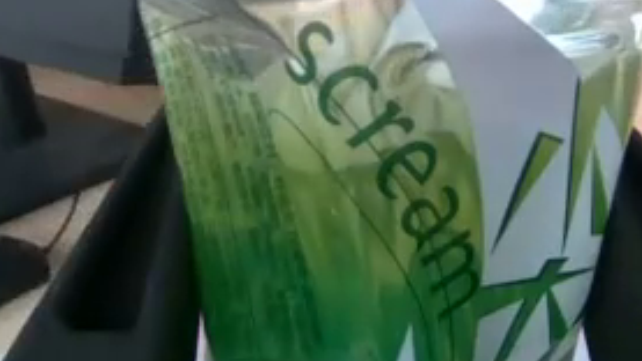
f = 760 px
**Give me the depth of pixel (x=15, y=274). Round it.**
43 centimetres.

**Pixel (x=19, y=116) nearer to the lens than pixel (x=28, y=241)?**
Nope.

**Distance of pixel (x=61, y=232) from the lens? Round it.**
50 centimetres.

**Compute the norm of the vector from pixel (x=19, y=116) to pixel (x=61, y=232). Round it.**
13 centimetres.

